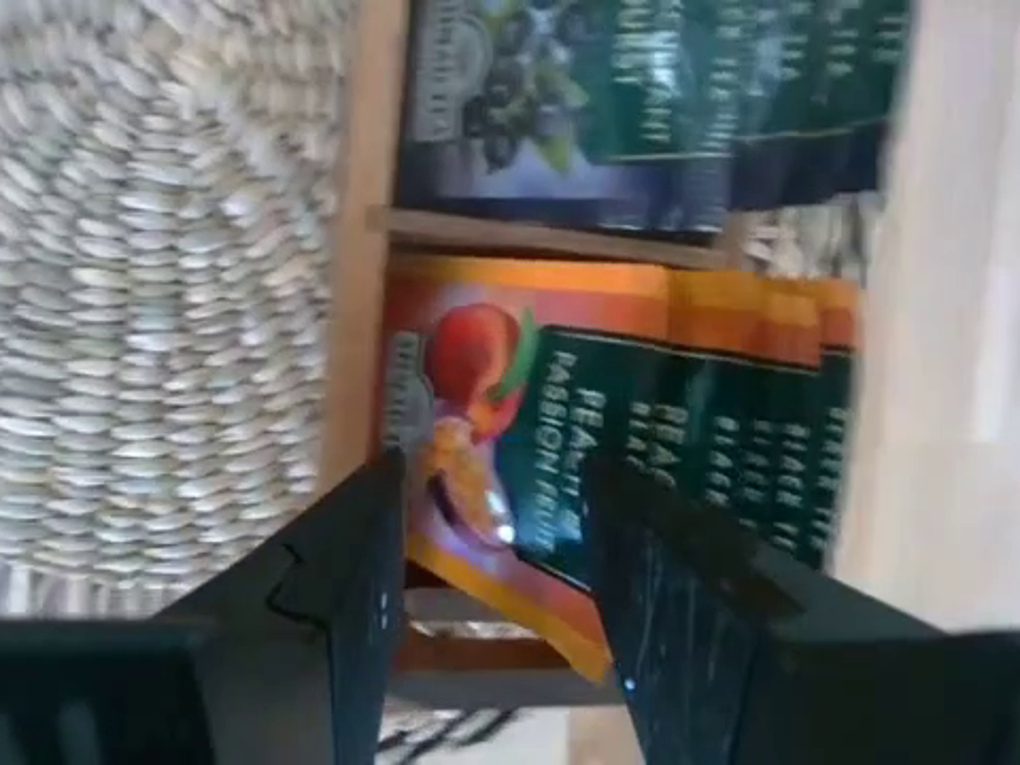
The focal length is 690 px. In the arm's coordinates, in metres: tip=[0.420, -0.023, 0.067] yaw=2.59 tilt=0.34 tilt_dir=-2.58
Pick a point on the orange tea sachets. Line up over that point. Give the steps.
Orange tea sachets: pixel (606, 460)
Going straight down, the gripper lands at: (483, 486)
Error right in the picture ≈ 0.013 m
Error up in the picture ≈ 0.007 m
Picture right, in the arm's axes = (cos(yaw), sin(yaw)) = (cos(2.59), sin(2.59)) = (-0.852, 0.524)
Picture up, in the arm's axes = (-sin(yaw), cos(yaw)) = (-0.524, -0.852)
Move = error right · picture right + error up · picture up = 0.013 · (-0.852, 0.524) + 0.007 · (-0.524, -0.852) = (-0.015, 0.001) m
Goal = tip + move = (0.420, -0.023) + (-0.015, 0.001) = (0.405, -0.022) m
Length of the move = √((-0.015)² + 0.001²) = 0.015 m
Already lined up (within 0.02 m)? 0.015 < 0.02, so yes
